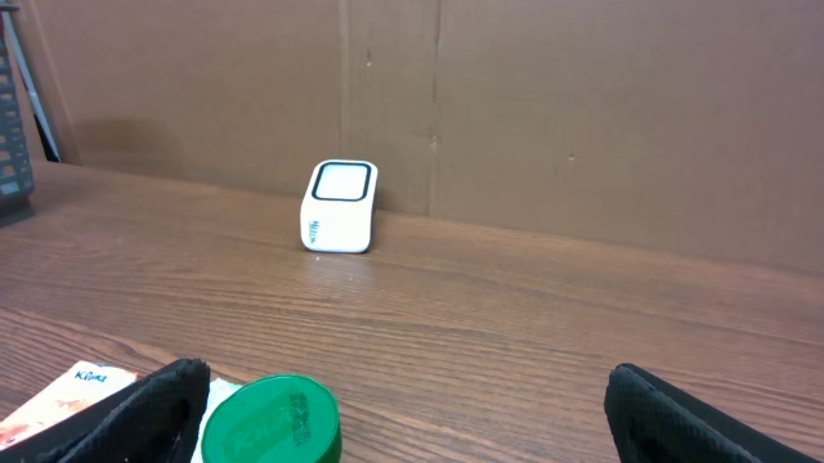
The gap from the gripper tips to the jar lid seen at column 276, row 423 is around 14.4 centimetres.
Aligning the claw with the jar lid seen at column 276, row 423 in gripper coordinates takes 6.6 centimetres to the left and 10.3 centimetres down.
